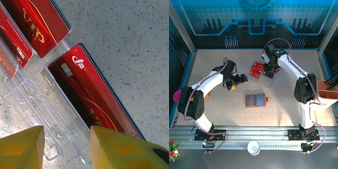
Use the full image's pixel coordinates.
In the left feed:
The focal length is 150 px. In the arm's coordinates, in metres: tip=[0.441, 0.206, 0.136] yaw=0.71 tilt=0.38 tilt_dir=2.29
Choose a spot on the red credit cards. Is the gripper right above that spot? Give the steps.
Red credit cards: at (26, 15)
Where the gripper would land: (66, 94)
Error right in the picture ≈ -0.029 m
Error up in the picture ≈ 0.079 m
Picture right, in the arm's axes = (cos(yaw), sin(yaw)) = (cos(0.71), sin(0.71)) = (0.758, 0.652)
Picture up, in the arm's axes = (-sin(yaw), cos(yaw)) = (-0.652, 0.758)
Move = error right · picture right + error up · picture up = -0.029 · (0.758, 0.652) + 0.079 · (-0.652, 0.758) = (-0.073, 0.041) m
New position = tip + move = (0.441, 0.206) + (-0.073, 0.041) = (0.368, 0.247) m
Length of the move = √((-0.073)² + 0.041²) = 0.084 m
Lined up (within 0.02 m)? 0.084 ≥ 0.02, so no
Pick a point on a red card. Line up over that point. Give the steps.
Red card: at (96, 94)
Where the gripper would land: (66, 94)
Error right in the picture ≈ 0.020 m
Error up in the picture ≈ 0.021 m
Picture right, in the arm's axes = (cos(yaw), sin(yaw)) = (cos(0.71), sin(0.71)) = (0.758, 0.652)
Picture up, in the arm's axes = (-sin(yaw), cos(yaw)) = (-0.652, 0.758)
Move = error right · picture right + error up · picture up = 0.020 · (0.758, 0.652) + 0.021 · (-0.652, 0.758) = (0.001, 0.029) m
New position = tip + move = (0.441, 0.206) + (0.001, 0.029) = (0.442, 0.235) m
Length of the move = √(0.001² + 0.029²) = 0.029 m
Lined up already (within 0.02 m)? 0.029 ≥ 0.02, so no
